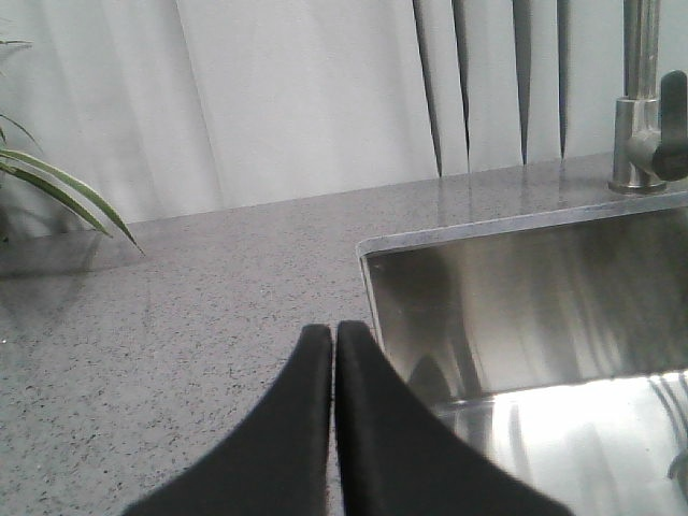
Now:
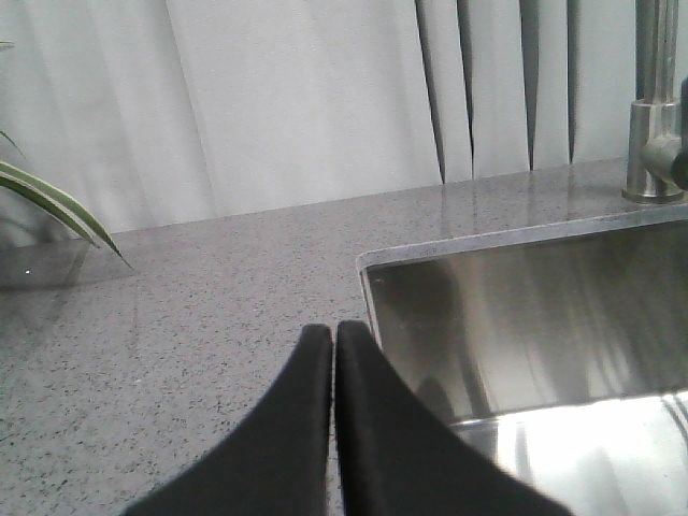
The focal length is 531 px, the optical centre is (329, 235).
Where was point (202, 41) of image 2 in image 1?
[211, 41]
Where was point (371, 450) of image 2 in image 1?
on the gripper
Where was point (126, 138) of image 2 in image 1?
[138, 133]
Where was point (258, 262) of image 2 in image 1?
[264, 250]
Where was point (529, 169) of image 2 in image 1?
[522, 163]
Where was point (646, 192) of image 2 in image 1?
[631, 183]
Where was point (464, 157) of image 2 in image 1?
[460, 152]
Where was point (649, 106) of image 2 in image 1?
[633, 102]
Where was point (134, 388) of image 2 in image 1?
[152, 358]
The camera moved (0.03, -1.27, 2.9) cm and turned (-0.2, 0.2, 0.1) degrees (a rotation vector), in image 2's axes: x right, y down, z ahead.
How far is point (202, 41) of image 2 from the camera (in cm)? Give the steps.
In image 1: (211, 41)
Lens distortion: small
Corrected for the turn = (211, 41) rotated by (0.2, -0.2, -0.1) degrees = (209, 39)
Disparity in x = 209 - 202 = 7 px, too small to triangulate
Depth ≈ 57.4 cm
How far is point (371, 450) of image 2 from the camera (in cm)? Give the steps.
In image 1: it moves with the camera, so can't triangulate
Depth ≈ 7.1 cm
